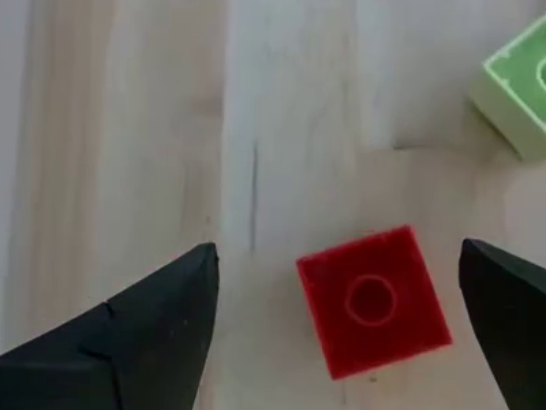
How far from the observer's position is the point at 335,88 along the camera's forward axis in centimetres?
14.7

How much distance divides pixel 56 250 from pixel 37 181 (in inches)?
1.02

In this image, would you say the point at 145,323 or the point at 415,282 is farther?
the point at 415,282

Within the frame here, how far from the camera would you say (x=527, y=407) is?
0.079 m

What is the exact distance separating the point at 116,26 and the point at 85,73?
0.021 meters

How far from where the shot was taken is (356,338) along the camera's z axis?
11.1cm

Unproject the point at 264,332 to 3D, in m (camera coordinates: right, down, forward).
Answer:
(-0.002, 0.039, 0.138)

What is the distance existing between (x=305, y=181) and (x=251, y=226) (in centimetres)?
2.2

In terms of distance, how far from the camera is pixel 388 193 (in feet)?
0.453

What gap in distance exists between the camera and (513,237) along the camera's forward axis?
130 mm

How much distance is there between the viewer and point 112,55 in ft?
0.534

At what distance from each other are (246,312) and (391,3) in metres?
0.114

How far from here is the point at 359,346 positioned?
0.111m

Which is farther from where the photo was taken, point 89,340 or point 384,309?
point 384,309

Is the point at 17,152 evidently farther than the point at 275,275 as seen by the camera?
Yes

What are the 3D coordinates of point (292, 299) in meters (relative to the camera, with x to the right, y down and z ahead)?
(0.006, 0.029, 0.138)

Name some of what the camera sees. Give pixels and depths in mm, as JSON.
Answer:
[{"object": "red block", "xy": [373, 299], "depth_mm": 113}]

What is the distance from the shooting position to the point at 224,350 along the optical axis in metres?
0.139
